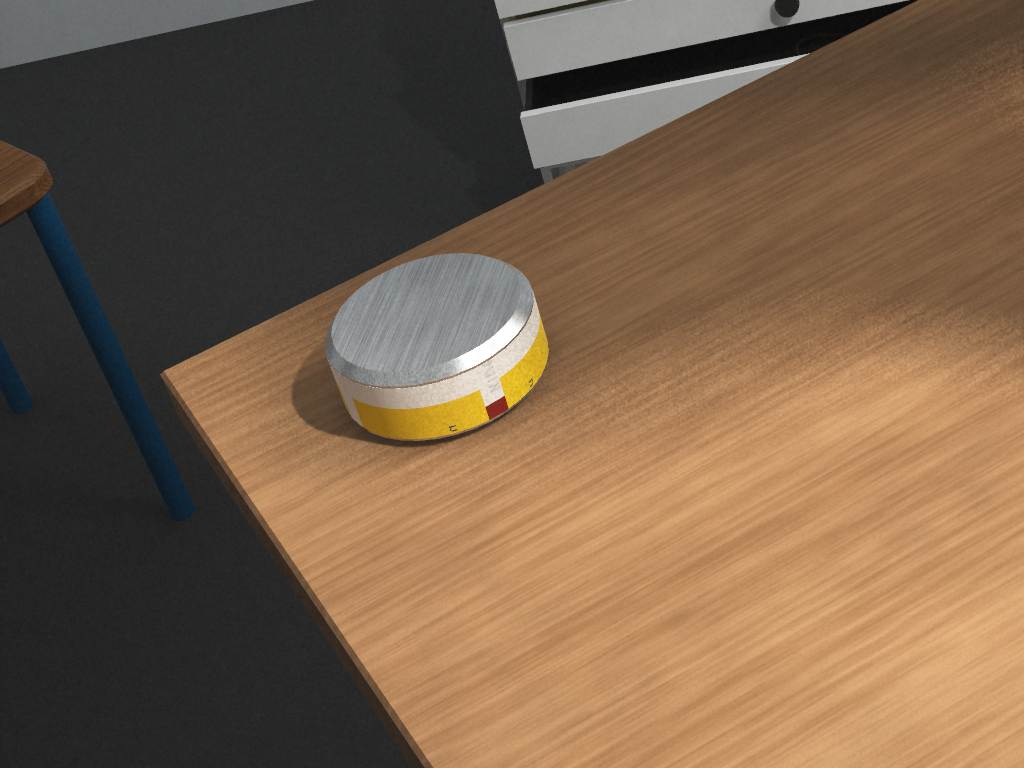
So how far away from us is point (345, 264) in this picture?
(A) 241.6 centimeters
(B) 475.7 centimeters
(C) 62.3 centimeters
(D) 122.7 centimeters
(A)

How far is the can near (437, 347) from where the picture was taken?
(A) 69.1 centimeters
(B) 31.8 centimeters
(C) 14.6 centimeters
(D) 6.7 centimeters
(A)

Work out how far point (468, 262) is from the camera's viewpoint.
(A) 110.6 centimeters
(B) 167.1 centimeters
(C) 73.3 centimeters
(C)

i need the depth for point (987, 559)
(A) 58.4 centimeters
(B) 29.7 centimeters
(A)

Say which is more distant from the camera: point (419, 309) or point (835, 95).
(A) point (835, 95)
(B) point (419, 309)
(A)

